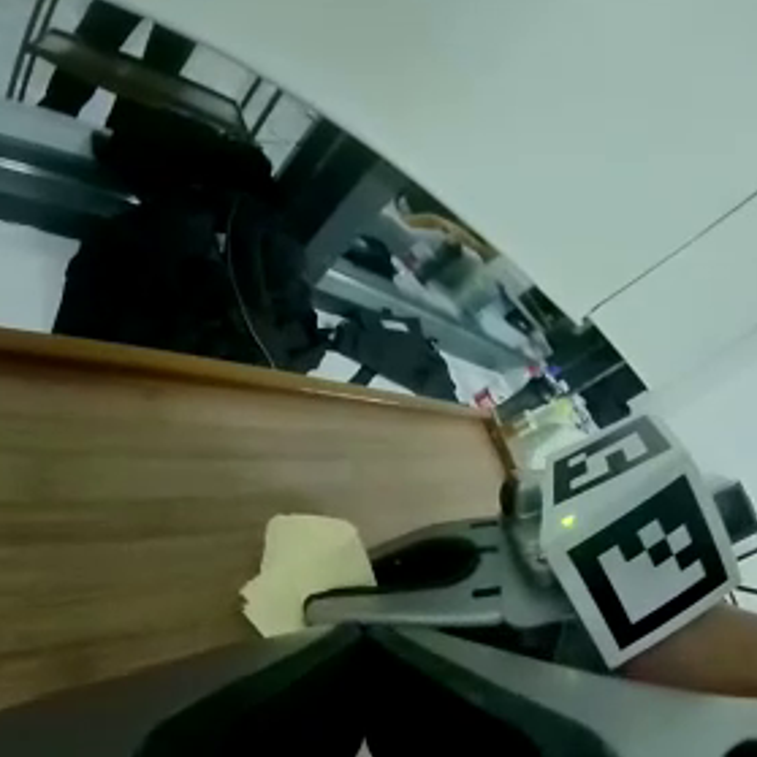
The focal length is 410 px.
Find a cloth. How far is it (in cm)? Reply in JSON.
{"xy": [307, 573], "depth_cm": 20.1}
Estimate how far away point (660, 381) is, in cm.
204.8
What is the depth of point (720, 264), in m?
1.031
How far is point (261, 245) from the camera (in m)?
0.581
